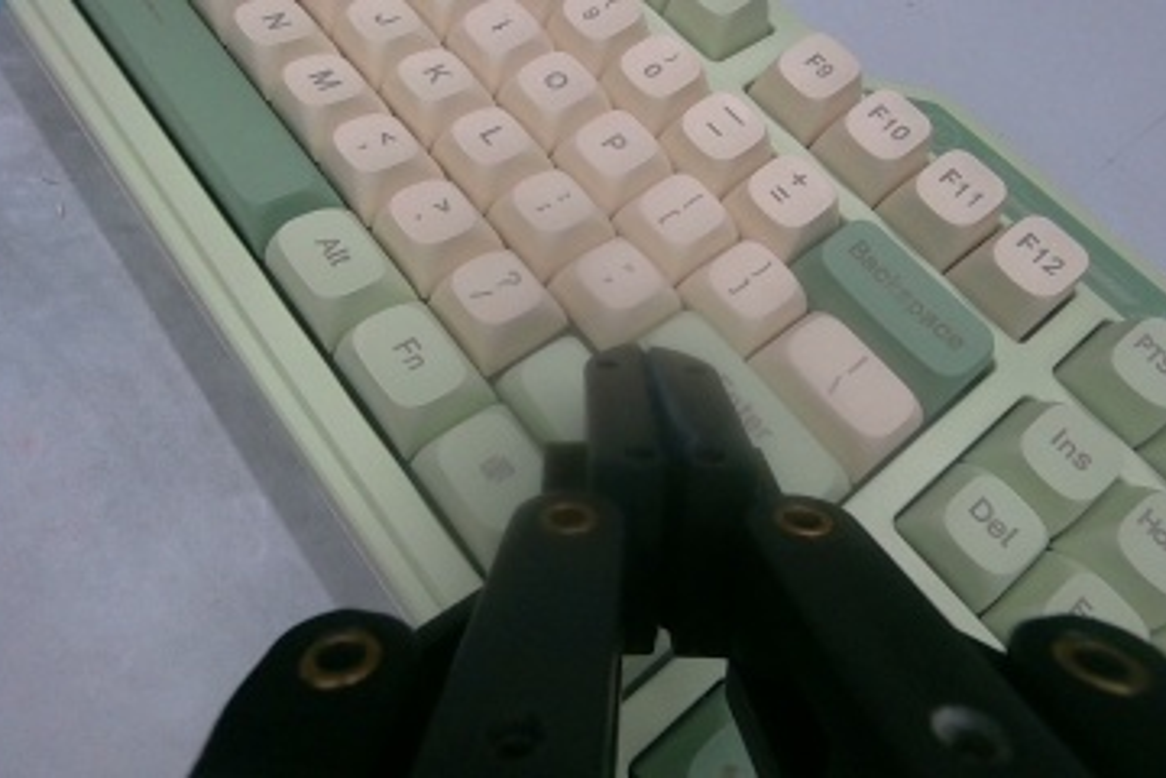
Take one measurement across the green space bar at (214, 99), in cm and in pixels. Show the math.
Real span: about 1.8 cm
Edge pixels: (168, 135), (243, 78)
Span in pixels = sqrt((243 - 168)^2 + (135 - 78)^2) = 94 px
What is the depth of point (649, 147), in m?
0.134
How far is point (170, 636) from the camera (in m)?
0.113
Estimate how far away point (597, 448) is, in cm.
8.0
